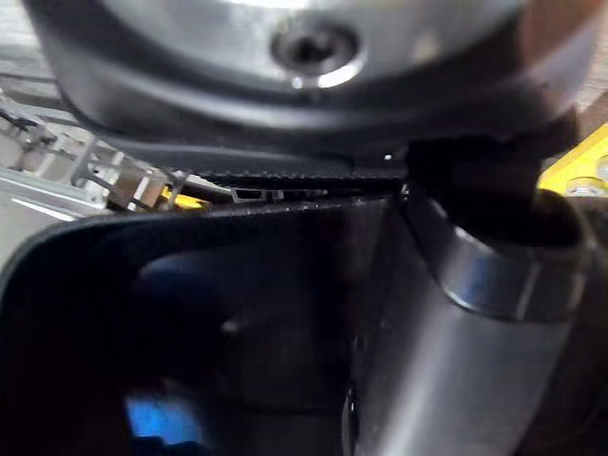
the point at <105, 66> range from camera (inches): 1.9
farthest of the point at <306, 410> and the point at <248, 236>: point at <306, 410>
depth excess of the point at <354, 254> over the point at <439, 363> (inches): 1.0
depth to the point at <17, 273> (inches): 2.6
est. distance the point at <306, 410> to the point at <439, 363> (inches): 4.7
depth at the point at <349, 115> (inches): 2.0
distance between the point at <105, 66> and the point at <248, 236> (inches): 1.8
